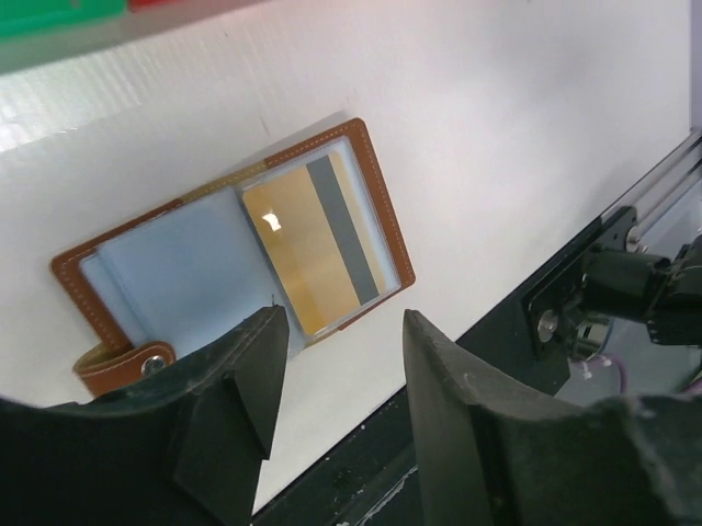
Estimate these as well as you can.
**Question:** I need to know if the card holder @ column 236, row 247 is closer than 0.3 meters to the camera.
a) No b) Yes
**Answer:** b

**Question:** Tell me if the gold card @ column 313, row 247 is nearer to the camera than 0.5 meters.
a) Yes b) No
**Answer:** a

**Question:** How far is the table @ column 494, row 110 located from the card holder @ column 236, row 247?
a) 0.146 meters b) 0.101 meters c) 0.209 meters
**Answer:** c

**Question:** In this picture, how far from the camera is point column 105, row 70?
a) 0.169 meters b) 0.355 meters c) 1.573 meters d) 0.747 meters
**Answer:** a

